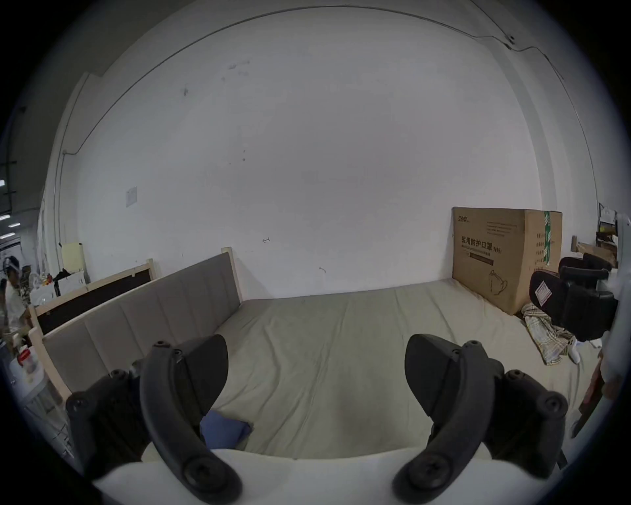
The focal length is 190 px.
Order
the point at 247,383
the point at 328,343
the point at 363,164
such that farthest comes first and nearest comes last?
1. the point at 363,164
2. the point at 328,343
3. the point at 247,383

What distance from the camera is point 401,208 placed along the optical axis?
104.6 cm

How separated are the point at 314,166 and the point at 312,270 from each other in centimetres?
63.4

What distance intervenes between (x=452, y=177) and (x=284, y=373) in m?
1.436

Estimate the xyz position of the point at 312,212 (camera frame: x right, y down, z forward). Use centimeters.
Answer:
(-2.3, -23.9, 108.7)

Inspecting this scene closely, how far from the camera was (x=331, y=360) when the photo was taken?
1.914 ft

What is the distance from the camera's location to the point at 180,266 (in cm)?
122.2

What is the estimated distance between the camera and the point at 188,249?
1.188 metres

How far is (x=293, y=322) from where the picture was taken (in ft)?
2.870

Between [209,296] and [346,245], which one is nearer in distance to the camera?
[209,296]

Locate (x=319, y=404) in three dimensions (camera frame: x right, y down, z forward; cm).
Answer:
(1.0, 41.1, 40.2)

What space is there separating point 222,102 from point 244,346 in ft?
5.145

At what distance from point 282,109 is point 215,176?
0.622 m

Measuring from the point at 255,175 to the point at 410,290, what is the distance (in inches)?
46.70

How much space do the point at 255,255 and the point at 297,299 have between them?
0.386 metres

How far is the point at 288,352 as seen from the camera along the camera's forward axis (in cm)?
64.7

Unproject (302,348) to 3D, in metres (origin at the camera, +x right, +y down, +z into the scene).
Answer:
(-0.052, 0.368, 0.664)

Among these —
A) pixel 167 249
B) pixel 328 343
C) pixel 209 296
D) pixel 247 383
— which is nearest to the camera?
pixel 247 383

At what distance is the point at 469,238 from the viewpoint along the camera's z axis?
2.910 ft

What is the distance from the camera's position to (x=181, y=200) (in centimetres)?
112.0

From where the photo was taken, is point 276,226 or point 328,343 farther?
point 276,226

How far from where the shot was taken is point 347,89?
90.2 cm

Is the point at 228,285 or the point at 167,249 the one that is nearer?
the point at 228,285
